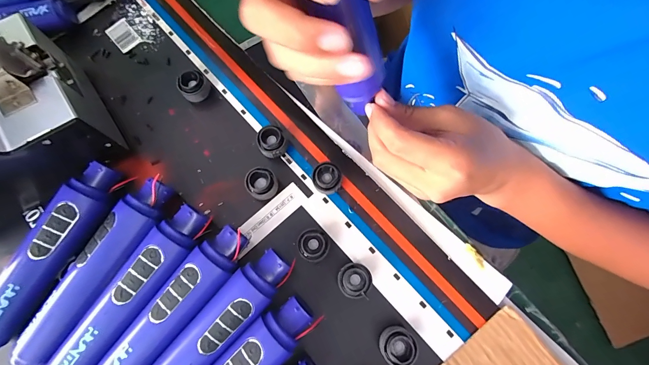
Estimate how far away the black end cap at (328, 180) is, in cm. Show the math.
Edge pixels: (327, 162), (327, 194)
Physical span ≈ 3.2 cm
Span in the image = 194 - 162 = 32 px
Focal length ≈ 310 px
Distance from the camera = focal length · physical span / span in the image = 310 · 3.2 / 32 = 31.0 cm
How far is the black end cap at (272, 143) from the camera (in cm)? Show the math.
Edge pixels: (272, 125), (272, 158)
Physical span ≈ 3.4 cm
Span in the image = 158 - 125 = 33 px
Distance from the camera = focal length · physical span / span in the image = 310 · 3.4 / 33 = 31.9 cm
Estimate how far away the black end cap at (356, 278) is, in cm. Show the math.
Edge pixels: (354, 262), (354, 298)
Physical span ≈ 3.2 cm
Span in the image = 298 - 262 = 36 px
Distance from the camera = focal length · physical span / span in the image = 310 · 3.2 / 36 = 27.6 cm
